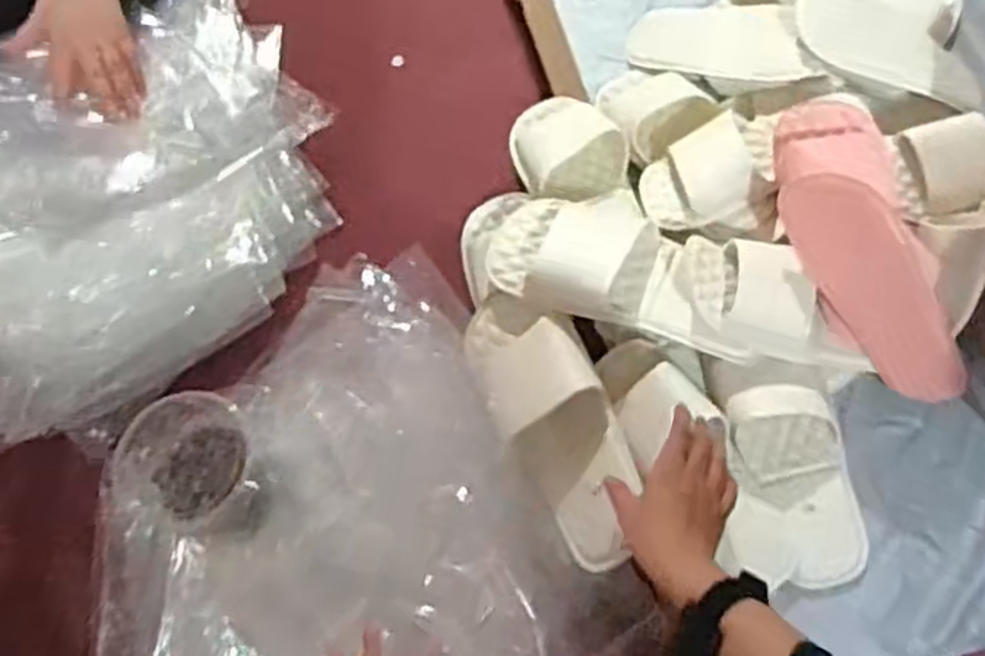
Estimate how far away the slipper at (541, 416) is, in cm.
75.8
